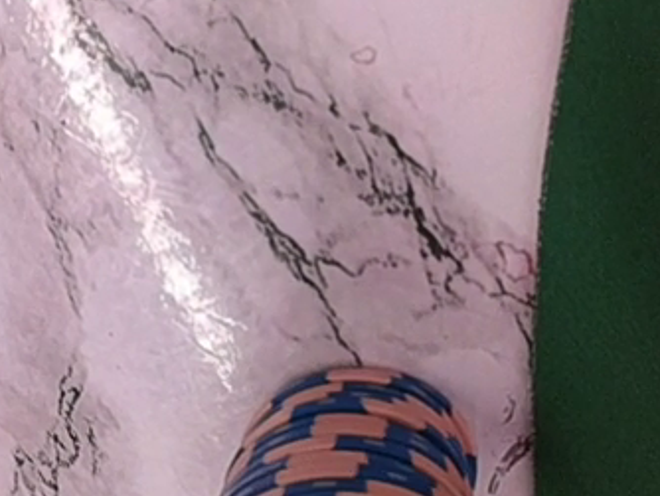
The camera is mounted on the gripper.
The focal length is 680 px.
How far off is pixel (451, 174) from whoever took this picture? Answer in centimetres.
That's 10.5 cm.
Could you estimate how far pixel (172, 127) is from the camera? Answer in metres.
Around 0.107 m.
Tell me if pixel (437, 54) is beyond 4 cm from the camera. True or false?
True
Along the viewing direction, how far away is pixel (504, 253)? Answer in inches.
4.2 in.
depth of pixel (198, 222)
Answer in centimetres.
11.0 cm, roughly.
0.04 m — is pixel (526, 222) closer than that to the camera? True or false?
False
